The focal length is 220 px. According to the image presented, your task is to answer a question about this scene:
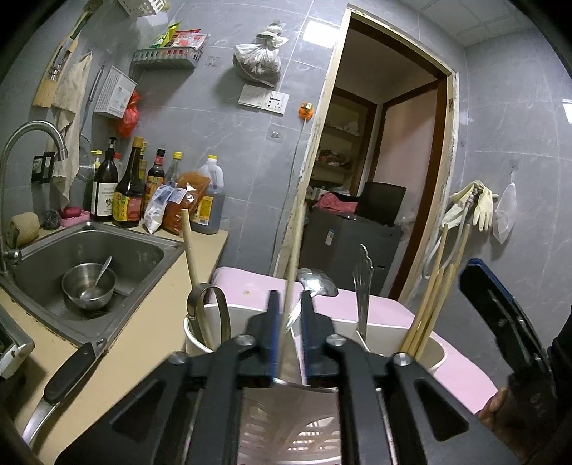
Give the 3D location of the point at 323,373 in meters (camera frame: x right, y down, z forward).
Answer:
(0.012, 0.045, 0.064)

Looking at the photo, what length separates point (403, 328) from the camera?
15.9 cm

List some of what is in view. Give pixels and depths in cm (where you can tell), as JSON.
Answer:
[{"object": "white utensil holder", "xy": [375, 329], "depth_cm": 15.9}, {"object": "blurry chopstick", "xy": [296, 250]}]

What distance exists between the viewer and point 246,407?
0.089 m

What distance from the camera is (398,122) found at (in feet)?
5.051

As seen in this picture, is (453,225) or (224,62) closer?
(224,62)

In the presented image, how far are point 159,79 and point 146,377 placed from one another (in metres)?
0.954

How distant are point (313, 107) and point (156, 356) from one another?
85.0cm

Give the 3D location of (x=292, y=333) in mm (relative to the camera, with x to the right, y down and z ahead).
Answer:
(3, 50, 112)

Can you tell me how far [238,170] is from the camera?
0.728 meters

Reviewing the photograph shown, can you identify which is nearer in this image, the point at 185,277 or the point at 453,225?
the point at 185,277

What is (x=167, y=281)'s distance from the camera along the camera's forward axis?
34.8 cm

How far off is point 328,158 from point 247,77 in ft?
5.104

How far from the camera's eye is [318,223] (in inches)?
60.36

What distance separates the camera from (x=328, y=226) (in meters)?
1.383

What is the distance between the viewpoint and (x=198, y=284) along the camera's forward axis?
0.376ft

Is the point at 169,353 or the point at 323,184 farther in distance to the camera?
the point at 323,184

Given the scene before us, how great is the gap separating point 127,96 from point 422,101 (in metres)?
1.846
